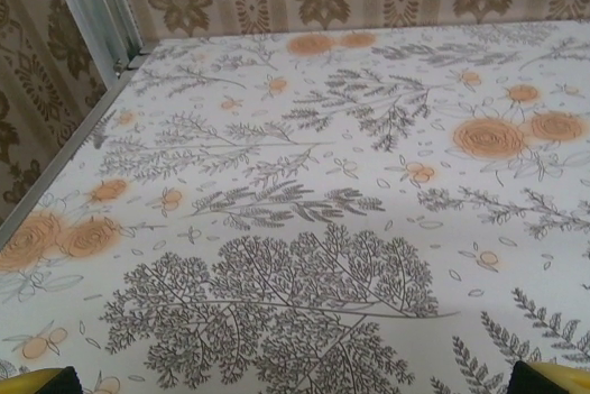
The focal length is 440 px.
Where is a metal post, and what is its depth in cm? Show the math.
Location: (97, 14)
Edges: (76, 22), (125, 0)
Size in the image = sqrt((125 - 76)^2 + (22 - 0)^2) = 54 px
Physical size ≈ 5.3 cm
Depth = focal length * physical size / size in the image = 440 * 5.3 / 54 = 43.2 cm
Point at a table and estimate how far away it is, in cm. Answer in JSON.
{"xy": [293, 181], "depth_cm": 25.8}
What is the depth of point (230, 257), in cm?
22.4
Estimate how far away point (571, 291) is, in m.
0.19
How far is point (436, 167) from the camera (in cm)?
24.9
